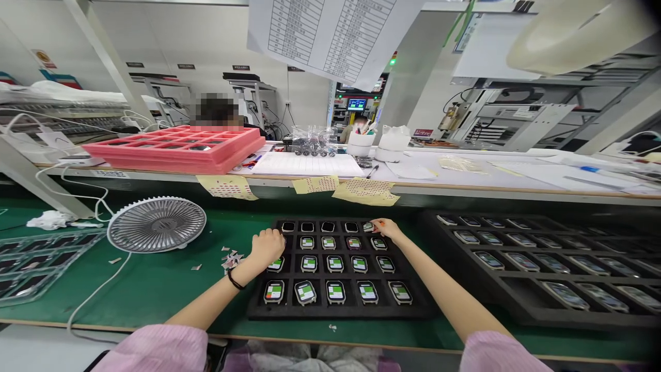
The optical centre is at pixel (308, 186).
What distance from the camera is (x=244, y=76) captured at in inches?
68.63

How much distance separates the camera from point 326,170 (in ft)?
1.53

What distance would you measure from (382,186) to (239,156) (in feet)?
1.40

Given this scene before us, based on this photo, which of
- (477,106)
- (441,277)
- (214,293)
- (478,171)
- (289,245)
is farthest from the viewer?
(477,106)

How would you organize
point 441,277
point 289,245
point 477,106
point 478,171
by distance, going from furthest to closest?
point 477,106 > point 478,171 > point 289,245 > point 441,277

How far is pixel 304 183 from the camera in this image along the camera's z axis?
446 mm

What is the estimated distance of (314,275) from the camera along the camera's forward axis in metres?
0.38

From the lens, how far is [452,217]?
1.638ft

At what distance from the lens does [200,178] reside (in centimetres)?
45.8

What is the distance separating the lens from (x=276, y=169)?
1.494ft

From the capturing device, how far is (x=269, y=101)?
287.1cm

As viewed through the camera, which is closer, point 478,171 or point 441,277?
point 441,277

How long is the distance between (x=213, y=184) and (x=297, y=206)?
1.085ft

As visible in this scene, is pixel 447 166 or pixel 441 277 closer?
pixel 441 277

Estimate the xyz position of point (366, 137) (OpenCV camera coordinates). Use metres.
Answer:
(0.201, -0.228, 0.575)

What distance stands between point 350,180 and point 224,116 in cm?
132.2

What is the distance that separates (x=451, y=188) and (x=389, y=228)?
0.720 feet

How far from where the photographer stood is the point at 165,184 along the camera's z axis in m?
0.91

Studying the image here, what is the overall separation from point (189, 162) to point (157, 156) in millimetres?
74

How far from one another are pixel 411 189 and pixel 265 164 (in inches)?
16.37

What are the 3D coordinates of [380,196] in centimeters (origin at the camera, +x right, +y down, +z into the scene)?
(20.3, 3.5, 46.9)

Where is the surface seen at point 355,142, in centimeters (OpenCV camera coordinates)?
(16.3, -21.3, 58.8)

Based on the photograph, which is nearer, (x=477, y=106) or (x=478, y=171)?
(x=478, y=171)
